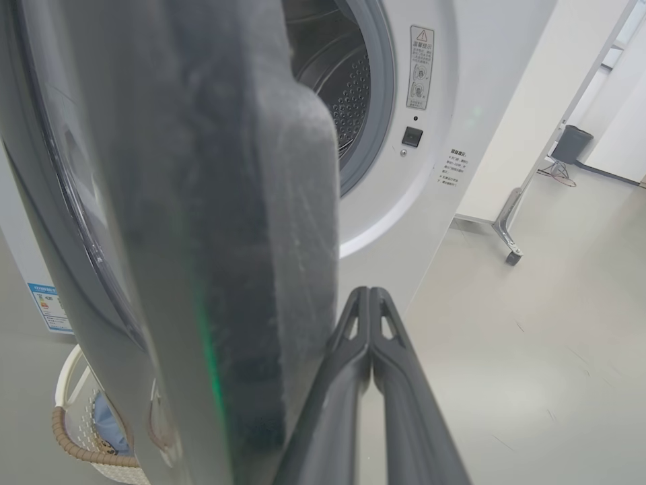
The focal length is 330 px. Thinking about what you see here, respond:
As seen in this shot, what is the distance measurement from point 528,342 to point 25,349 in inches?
42.87

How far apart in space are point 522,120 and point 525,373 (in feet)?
2.546

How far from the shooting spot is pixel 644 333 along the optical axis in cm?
96.6

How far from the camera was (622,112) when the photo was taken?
2429mm

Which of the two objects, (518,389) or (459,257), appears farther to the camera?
(459,257)

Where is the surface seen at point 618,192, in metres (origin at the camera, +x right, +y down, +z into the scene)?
(2.456, -0.427, 2.450)

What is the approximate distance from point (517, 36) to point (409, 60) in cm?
11.4

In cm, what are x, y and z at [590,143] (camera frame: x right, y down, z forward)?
(239.0, -89.4, 269.0)

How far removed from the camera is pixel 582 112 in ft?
9.267

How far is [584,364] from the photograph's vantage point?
798mm

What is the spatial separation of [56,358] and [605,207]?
2.777 metres

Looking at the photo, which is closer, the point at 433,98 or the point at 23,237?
the point at 433,98

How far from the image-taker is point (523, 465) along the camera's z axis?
55.8 cm

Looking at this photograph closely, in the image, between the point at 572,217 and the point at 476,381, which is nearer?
the point at 476,381

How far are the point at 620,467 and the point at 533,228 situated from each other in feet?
3.630

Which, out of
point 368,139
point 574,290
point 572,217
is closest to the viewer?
point 368,139

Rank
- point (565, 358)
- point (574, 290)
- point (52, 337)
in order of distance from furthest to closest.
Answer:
point (574, 290)
point (565, 358)
point (52, 337)

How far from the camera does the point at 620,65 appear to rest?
8.118 ft

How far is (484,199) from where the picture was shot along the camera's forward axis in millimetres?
1174

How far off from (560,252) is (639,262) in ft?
1.797

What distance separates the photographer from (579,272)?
120.6 centimetres

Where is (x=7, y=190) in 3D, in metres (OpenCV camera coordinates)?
(-0.383, -0.063, 0.438)

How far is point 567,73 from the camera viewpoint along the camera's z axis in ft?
3.006
